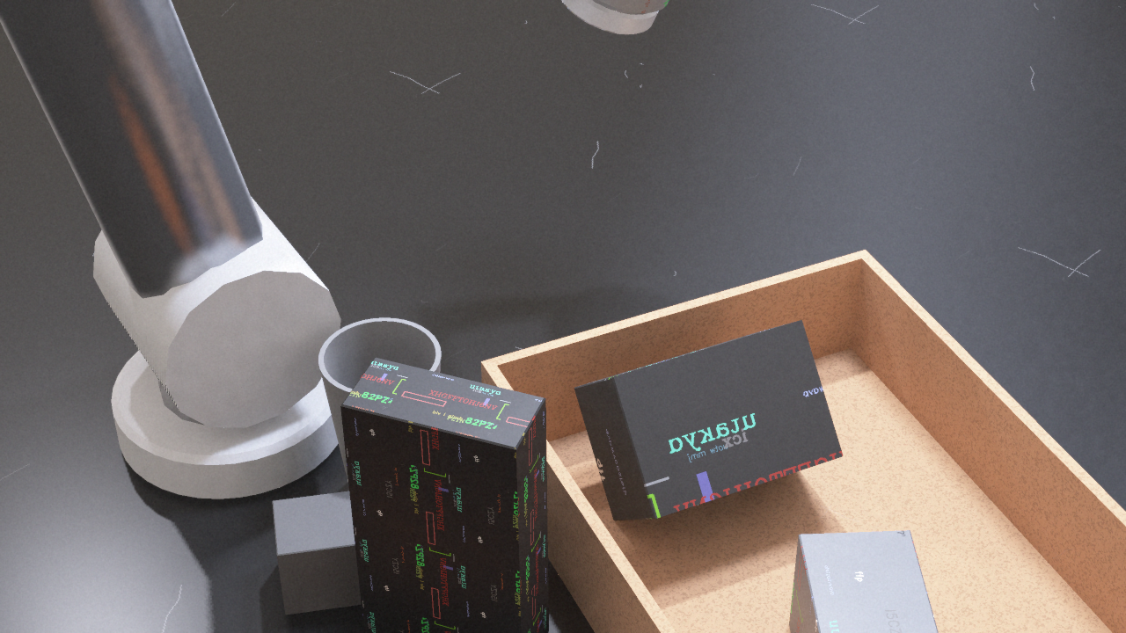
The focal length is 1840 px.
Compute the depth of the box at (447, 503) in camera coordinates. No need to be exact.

About 91 cm.

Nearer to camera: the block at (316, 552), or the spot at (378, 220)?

The block at (316, 552).

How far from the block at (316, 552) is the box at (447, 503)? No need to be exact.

About 11 cm.

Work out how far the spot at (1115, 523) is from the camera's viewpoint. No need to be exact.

About 97 cm.

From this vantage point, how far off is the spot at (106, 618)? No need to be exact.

About 101 cm.

